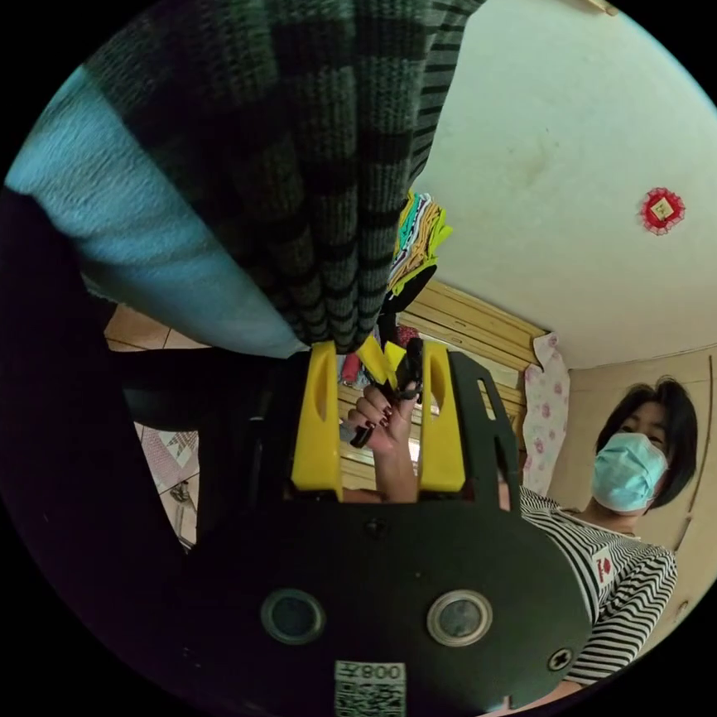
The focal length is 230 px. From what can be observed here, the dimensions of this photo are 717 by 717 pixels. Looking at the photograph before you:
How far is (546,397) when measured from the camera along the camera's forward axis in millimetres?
1634

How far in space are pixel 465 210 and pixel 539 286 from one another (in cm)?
83.3

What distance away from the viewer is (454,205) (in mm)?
1010

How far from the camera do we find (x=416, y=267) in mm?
858

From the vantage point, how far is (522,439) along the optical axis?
60.90 inches

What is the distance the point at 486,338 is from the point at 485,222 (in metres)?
0.969

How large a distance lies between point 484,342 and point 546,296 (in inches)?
24.54

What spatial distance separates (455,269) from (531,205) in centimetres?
77.7

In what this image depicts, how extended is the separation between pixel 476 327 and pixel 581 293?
88.1 cm

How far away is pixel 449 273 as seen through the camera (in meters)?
1.627

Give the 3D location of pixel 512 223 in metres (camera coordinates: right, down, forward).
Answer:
(0.816, -0.728, 0.949)

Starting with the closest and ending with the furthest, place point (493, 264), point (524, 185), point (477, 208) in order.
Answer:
1. point (524, 185)
2. point (477, 208)
3. point (493, 264)

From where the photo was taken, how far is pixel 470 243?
123.9 centimetres

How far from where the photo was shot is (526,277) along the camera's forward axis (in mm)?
1289

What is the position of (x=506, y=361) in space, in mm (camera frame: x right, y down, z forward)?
(1225, 30, 1695)

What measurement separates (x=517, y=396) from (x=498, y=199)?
1.555m

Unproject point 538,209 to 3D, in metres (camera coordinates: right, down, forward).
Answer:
(0.881, -0.740, 0.784)

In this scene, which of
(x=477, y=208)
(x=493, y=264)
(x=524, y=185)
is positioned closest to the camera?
(x=524, y=185)

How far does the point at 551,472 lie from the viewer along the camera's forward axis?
4.931 ft

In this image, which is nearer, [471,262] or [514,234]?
[514,234]

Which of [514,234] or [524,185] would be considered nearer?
[524,185]

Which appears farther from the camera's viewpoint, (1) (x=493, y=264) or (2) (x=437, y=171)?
(1) (x=493, y=264)

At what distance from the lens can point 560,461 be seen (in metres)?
1.492
